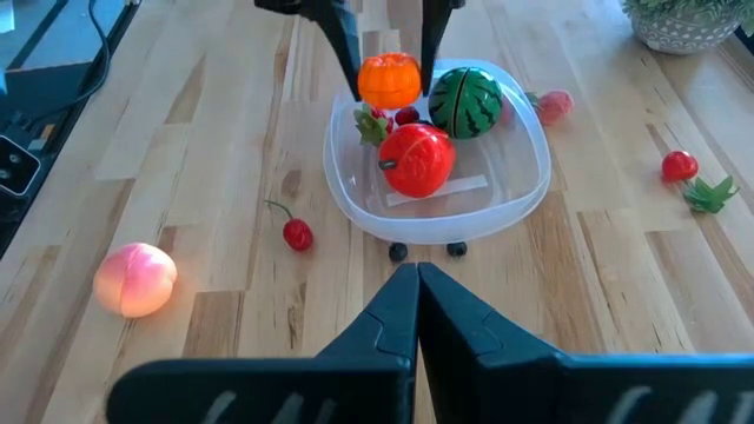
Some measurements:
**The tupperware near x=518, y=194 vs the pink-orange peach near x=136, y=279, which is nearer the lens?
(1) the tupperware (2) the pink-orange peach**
(2)

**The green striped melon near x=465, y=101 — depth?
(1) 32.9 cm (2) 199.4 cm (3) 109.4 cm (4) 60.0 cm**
(1)

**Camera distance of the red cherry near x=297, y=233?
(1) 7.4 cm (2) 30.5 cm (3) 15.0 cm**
(2)

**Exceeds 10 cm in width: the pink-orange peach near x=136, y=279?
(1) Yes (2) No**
(2)

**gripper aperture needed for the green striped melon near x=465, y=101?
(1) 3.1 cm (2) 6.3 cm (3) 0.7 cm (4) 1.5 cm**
(2)

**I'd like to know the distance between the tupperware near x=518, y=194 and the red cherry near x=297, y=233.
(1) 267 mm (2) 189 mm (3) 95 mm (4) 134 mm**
(2)

